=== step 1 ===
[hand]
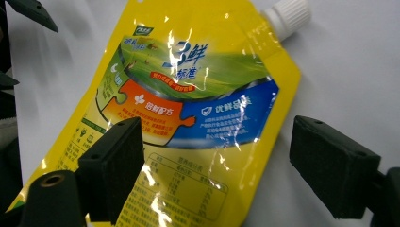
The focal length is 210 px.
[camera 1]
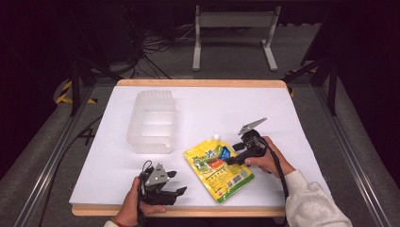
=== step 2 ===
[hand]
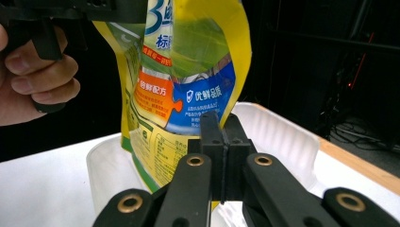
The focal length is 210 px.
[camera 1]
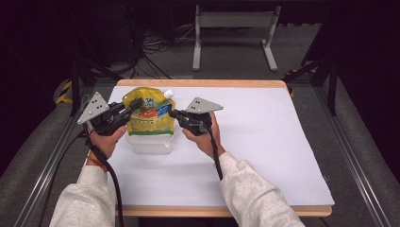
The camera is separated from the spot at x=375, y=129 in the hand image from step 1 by 4.1 in.
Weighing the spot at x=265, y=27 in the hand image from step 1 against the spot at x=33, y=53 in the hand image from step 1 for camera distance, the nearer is the spot at x=265, y=27 in the hand image from step 1.
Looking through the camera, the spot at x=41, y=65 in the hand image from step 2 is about 6.5 in away.
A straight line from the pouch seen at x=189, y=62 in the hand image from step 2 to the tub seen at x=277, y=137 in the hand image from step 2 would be 8.6 in long.
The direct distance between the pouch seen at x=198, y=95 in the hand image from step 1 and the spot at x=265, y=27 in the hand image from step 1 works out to 2.3 in.
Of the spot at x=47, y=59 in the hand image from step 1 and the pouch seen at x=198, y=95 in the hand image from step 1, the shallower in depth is the pouch seen at x=198, y=95 in the hand image from step 1.
